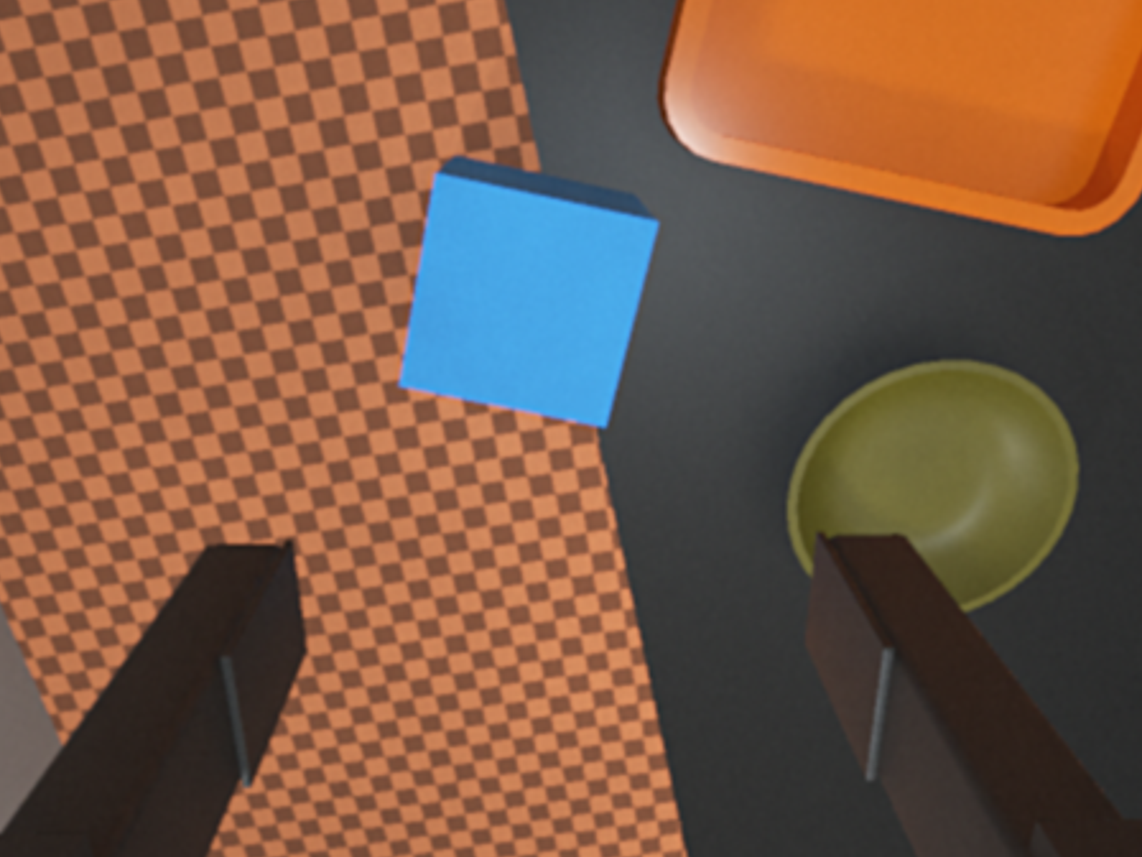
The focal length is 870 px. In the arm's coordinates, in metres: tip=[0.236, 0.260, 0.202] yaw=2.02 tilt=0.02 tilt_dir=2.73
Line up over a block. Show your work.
Block: at (526, 289)
Spot straight below the gripper: (545, 337)
Gap right in the picture ≈ -0.005 m
Gap up in the picture ≈ 0.012 m
Picture right, in the arm's axes = (cos(yaw), sin(yaw)) = (cos(2.02), sin(2.02)) = (-0.434, 0.901)
Picture up, in the arm's axes = (-sin(yaw), cos(yaw)) = (-0.901, -0.434)
Move = gap right × picture right + gap up × picture up = -0.005 × (-0.434, 0.901) + 0.012 × (-0.901, -0.434) = (-0.009, -0.010) m
Target = tip + move = (0.236, 0.260) + (-0.009, -0.010) = (0.227, 0.250) m
Length of the move = √((-0.009)² + (-0.010)²) = 0.013 m
Lined up before the move (within 0.02 m)? 0.013 < 0.02, so yes
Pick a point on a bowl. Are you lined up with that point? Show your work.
Bowl: at (941, 473)
Spot straight below the gripper: (545, 337)
Gap right in the picture ≈ 0.135 m
Gap up in the picture ≈ -0.066 m
Picture right, in the arm's axes = (cos(yaw), sin(yaw)) = (cos(2.02), sin(2.02)) = (-0.434, 0.901)
Picture up, in the arm's axes = (-sin(yaw), cos(yaw)) = (-0.901, -0.434)
Move = gap right × picture right + gap up × picture up = 0.135 × (-0.434, 0.901) + (-0.066) × (-0.901, -0.434) = (0.001, 0.150) m
Target = tip + move = (0.236, 0.260) + (0.001, 0.150) = (0.237, 0.410) m
Length of the move = √(0.001² + 0.150²) = 0.150 m
Lined up (within 0.02 m)? 0.150 ≥ 0.02, so no
